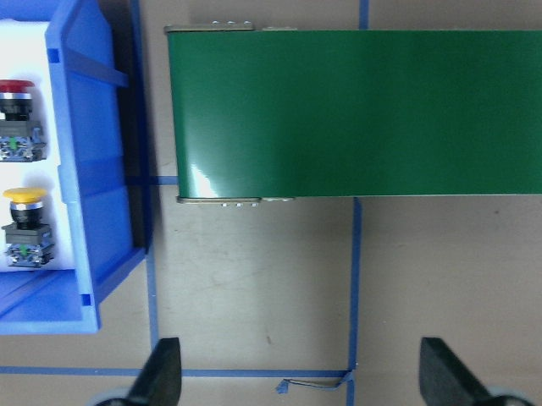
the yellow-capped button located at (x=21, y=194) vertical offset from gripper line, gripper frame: Up: 41 millimetres
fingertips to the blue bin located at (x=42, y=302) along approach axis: 191 millimetres
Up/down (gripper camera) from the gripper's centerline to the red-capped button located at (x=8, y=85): Up
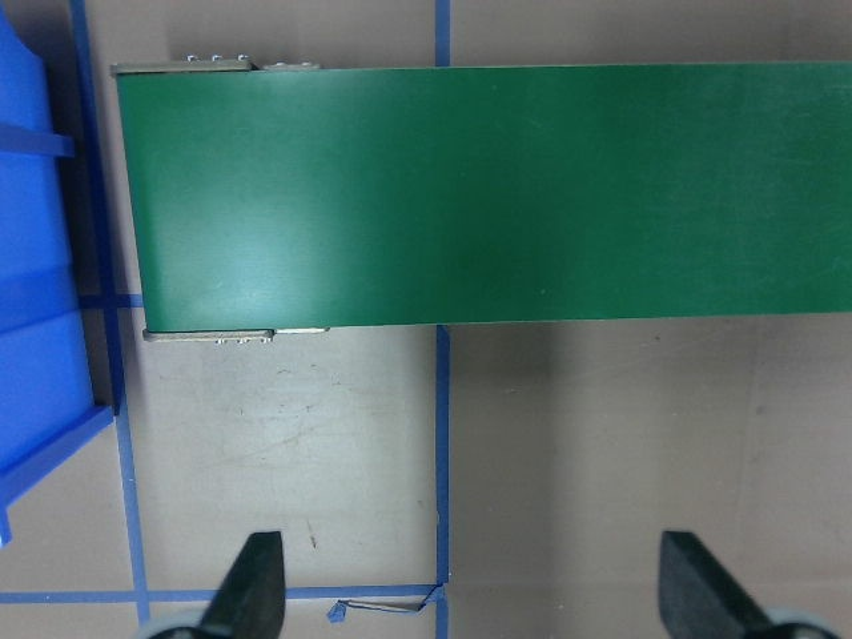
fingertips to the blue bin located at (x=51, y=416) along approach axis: 234 millimetres
